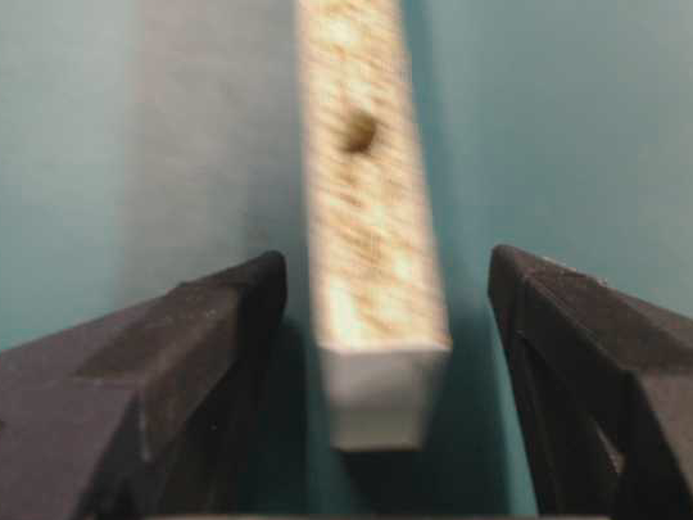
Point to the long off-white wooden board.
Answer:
(370,235)

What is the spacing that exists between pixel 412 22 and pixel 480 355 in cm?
9.7

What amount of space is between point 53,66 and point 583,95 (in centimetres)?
14.4

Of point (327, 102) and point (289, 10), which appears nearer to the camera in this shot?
point (327, 102)

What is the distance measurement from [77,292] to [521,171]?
112 millimetres

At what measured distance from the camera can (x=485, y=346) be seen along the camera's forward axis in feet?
0.626

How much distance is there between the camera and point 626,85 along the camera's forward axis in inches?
8.60

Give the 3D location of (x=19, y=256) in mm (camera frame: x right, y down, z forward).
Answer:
(-78, -1, 195)

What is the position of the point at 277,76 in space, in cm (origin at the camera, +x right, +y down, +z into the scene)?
(-1.9, -5.0, 22.3)

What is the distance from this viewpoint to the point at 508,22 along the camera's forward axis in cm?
22.7

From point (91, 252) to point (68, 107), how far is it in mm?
45

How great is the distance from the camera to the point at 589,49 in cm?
22.3

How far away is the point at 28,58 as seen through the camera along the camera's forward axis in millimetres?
223

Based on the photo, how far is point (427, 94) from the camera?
0.218 meters

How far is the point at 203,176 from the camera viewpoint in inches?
8.22

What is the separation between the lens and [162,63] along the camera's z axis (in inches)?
8.84
